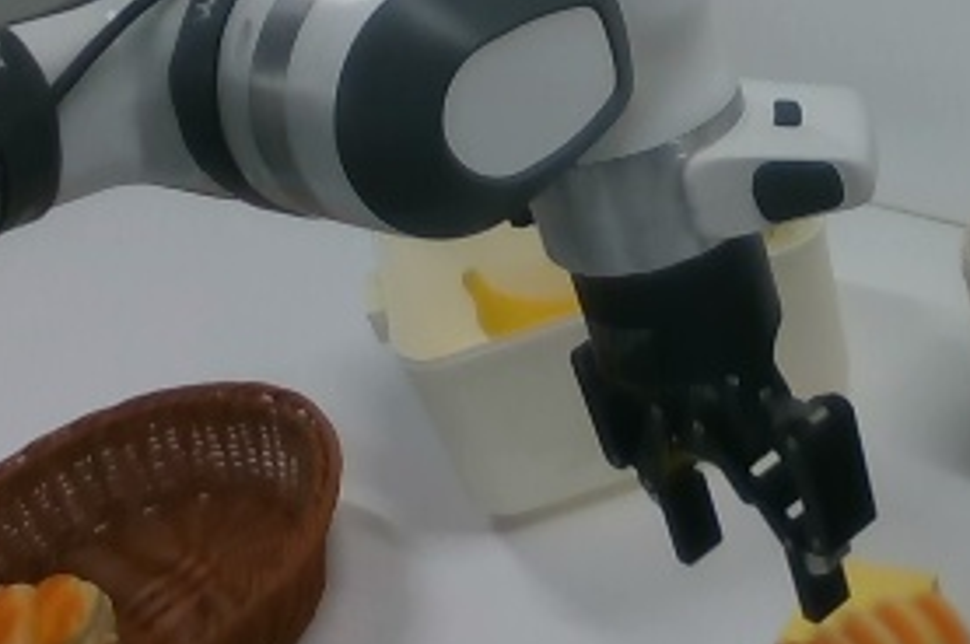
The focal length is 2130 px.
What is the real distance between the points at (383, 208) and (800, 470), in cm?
20.7
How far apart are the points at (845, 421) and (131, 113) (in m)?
0.28
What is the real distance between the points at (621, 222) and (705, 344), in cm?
6.3
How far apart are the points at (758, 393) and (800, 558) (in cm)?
7.3
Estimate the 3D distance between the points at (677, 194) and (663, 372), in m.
0.08
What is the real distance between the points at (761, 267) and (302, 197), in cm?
18.7
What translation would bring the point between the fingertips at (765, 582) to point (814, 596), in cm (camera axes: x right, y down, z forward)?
2.0, -0.2, -3.9
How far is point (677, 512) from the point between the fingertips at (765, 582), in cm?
4.7
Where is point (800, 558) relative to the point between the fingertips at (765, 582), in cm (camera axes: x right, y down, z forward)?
1.4, -1.9, -4.9
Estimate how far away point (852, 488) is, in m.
0.81
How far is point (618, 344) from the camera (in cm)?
79.1
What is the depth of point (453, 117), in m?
0.66
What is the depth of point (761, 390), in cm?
80.3
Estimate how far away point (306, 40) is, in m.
0.66
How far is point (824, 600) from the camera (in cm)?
83.5
